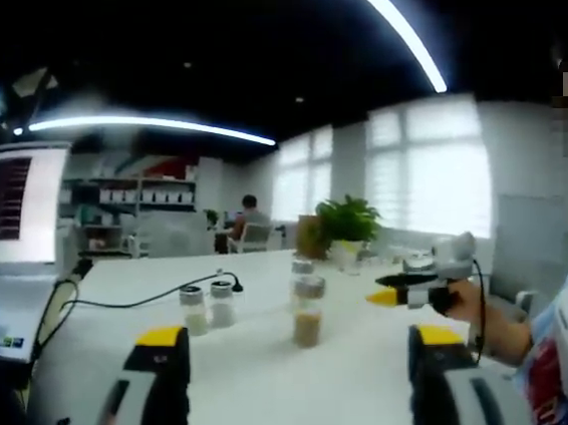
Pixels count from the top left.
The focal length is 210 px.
Operator: Before I do anything, I need to know how wide the potted plant at 348,225 is.
a. 70.2 cm b. 32.8 cm
Robot: b
Operator: Which of the seasoning bottle at 310,287 and the potted plant at 348,225 is the camera farther from?
a. the seasoning bottle b. the potted plant
Robot: b
Operator: how far between the potted plant at 348,225 and the seasoning bottle at 310,287
a. 39.0 cm b. 19.8 cm c. 76.8 cm
Robot: c
